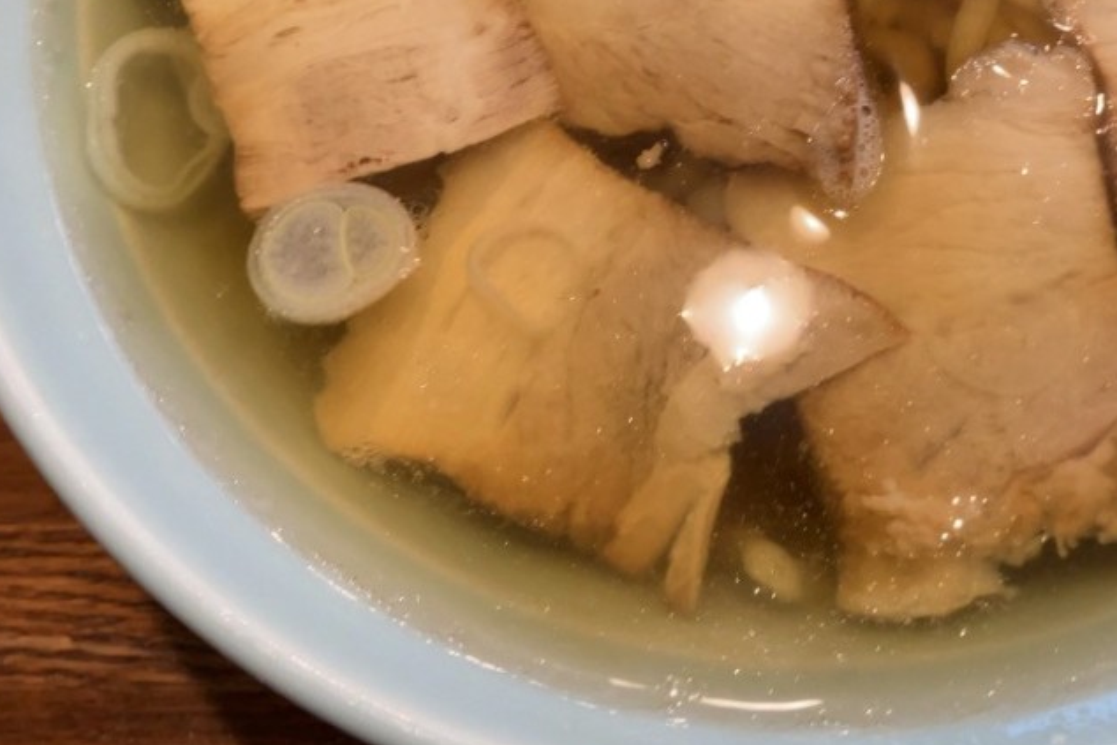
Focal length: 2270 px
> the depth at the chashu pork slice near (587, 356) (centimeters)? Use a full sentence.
Seen from the camera, the chashu pork slice near (587, 356) lies at a depth of 23.7 centimetres.
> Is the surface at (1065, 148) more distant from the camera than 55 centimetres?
no
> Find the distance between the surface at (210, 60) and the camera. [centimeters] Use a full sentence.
Relative to the camera, the surface at (210, 60) sits at a depth of 24.8 centimetres.
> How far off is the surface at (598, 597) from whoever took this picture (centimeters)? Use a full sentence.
The distance from the camera to the surface at (598, 597) is 23.5 centimetres.
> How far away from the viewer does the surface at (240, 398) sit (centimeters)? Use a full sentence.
The surface at (240, 398) has a depth from the camera of 24.1 centimetres.
